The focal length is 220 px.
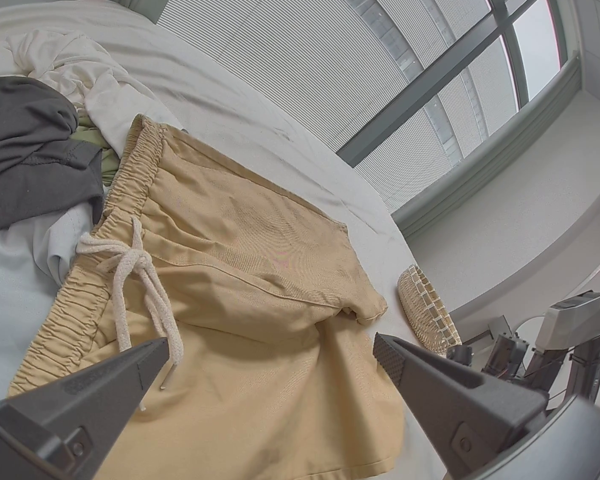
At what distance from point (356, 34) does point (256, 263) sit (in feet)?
4.44

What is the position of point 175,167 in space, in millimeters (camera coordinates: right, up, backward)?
(-123, 73, -189)

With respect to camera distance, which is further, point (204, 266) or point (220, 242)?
point (220, 242)

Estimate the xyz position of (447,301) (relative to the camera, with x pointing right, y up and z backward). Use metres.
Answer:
(1.236, -0.514, -1.654)

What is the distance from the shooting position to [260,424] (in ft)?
0.51

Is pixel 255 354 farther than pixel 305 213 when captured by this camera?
No

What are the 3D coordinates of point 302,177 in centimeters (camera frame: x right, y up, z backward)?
(0.9, 15.3, -53.1)

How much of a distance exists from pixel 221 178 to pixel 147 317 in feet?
0.68

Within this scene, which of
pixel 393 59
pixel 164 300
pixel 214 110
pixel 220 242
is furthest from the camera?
pixel 393 59

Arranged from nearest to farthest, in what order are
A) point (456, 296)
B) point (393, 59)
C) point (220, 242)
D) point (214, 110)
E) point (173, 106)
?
1. point (220, 242)
2. point (173, 106)
3. point (214, 110)
4. point (393, 59)
5. point (456, 296)

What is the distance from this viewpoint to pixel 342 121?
1.28m

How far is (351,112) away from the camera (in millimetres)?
1249

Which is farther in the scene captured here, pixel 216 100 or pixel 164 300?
pixel 216 100

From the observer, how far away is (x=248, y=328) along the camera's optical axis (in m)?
0.18

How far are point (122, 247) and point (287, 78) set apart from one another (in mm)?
1228

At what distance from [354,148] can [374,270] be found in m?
1.07

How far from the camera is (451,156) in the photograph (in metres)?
1.60

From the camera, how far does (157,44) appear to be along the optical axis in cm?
40.5

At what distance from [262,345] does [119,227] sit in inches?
6.22

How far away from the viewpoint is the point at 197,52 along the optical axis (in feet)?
2.02

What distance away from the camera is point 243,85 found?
0.76 metres

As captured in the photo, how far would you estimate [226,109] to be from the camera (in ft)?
1.45

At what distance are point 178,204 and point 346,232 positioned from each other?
423mm
